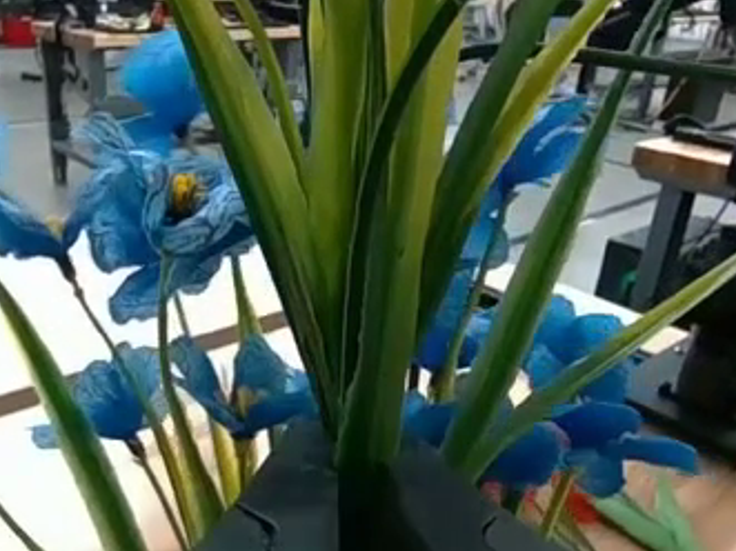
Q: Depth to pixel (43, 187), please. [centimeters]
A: 359.7 centimeters
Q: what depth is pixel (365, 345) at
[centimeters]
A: 9.6 centimeters
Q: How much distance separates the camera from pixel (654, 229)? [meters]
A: 1.653 meters
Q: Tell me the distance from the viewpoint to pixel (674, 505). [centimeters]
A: 49.7 centimeters
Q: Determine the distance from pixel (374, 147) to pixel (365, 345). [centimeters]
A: 2.6 centimeters
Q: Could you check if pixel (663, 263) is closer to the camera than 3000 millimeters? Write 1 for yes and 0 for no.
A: 1
